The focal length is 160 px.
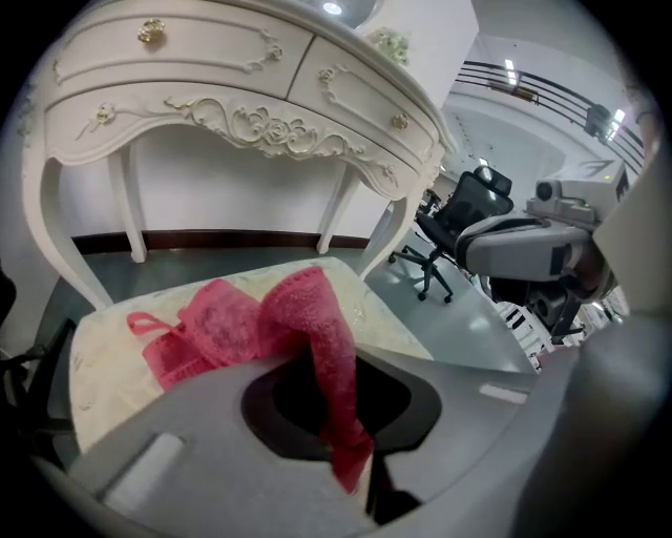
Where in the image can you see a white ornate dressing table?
[232, 94]

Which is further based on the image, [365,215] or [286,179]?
[365,215]

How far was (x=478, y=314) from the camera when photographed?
4.356 ft

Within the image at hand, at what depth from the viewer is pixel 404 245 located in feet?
5.296

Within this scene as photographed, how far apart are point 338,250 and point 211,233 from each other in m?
0.765

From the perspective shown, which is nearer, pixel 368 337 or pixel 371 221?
pixel 368 337

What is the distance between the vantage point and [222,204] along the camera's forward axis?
0.573m

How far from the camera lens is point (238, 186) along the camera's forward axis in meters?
0.564

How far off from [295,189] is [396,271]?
94.5 cm

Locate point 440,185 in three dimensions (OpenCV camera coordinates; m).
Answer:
(3.922, -2.993, 4.967)

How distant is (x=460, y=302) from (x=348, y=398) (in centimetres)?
179.8

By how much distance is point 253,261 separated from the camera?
72.5 cm

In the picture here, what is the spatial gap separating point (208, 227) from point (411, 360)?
0.852m

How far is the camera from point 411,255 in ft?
4.140

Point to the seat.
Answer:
(99, 368)

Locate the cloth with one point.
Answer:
(305,326)

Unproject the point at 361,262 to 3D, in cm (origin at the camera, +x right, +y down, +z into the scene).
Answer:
(10.7, -1.1, 66.0)

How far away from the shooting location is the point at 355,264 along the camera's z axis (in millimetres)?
1063

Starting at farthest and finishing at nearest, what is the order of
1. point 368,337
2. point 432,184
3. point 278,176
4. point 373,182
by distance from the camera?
point 278,176 > point 432,184 > point 373,182 > point 368,337

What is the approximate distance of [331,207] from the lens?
832 millimetres
